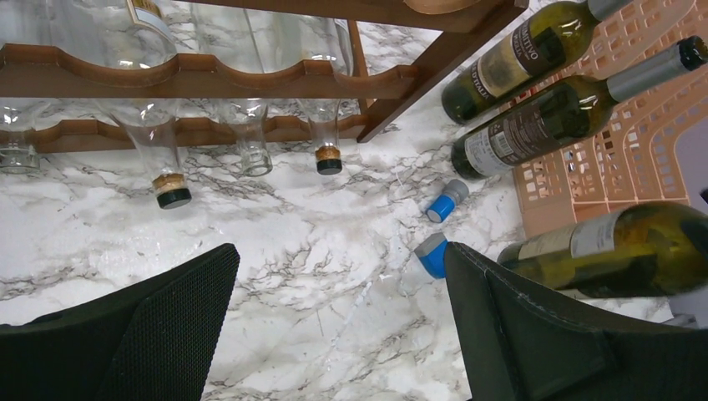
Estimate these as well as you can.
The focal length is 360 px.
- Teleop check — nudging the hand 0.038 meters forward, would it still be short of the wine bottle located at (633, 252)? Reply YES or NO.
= YES.
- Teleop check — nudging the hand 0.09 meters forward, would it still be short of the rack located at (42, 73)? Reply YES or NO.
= YES.
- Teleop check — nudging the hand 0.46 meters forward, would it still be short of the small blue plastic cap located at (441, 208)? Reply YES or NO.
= NO.
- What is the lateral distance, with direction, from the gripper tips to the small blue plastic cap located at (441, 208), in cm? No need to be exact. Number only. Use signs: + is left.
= -12
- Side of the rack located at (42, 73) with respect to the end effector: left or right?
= left
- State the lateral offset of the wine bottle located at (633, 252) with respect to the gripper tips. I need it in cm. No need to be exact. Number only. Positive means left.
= -21
